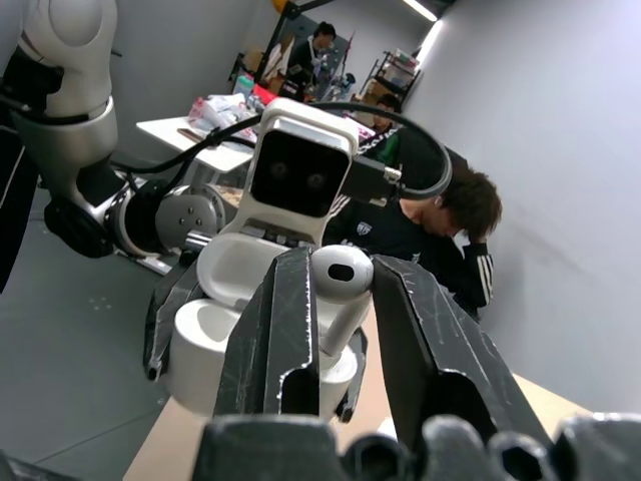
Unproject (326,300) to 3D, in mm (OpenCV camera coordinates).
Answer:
(3, 15, 101)

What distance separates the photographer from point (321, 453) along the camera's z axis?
45 millimetres

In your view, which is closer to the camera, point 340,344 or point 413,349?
point 413,349

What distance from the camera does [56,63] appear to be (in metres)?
0.230

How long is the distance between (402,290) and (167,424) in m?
0.301

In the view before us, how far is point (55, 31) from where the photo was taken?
0.708ft

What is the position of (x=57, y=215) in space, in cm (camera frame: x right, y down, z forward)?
(-21.0, -1.9, 32.0)

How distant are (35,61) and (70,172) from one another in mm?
89

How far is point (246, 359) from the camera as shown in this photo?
0.062m

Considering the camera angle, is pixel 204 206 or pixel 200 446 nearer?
pixel 200 446

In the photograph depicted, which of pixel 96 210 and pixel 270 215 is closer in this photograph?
pixel 270 215

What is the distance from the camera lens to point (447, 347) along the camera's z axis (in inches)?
2.49

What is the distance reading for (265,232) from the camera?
0.180 m

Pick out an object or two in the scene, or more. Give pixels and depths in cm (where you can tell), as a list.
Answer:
- open case [231, 292]: 15.0 cm
- seated person [442, 230]
- earbuds [341, 276]: 9.7 cm

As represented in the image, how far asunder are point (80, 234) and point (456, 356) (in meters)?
0.338

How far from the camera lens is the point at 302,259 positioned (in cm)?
9.0

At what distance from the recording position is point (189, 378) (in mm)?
112

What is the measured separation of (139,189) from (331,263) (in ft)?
0.839
